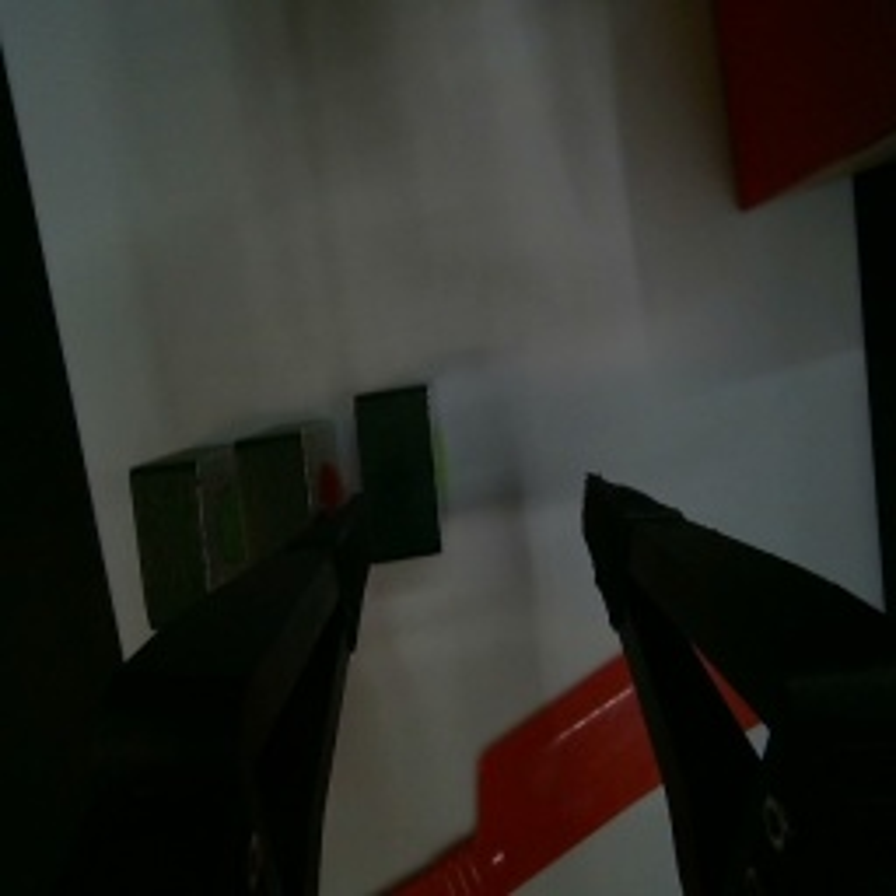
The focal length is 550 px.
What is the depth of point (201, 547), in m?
0.160
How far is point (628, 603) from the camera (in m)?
0.122
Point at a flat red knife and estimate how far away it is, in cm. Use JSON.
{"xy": [551, 792], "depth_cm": 20.2}
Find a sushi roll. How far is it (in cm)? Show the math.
Position in the image: (393, 474)
Opposite edges: (363, 477), (433, 471)
Size in pixels = √((433 − 363)² + (477 − 471)²) = 70 px
Real size ≈ 2.1 cm
Depth = focal length × real size / size in pixels = 550 × 2.1 / 70 = 16.5 cm
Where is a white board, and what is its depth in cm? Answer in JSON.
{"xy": [530, 281], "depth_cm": 18.7}
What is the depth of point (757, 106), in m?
0.168
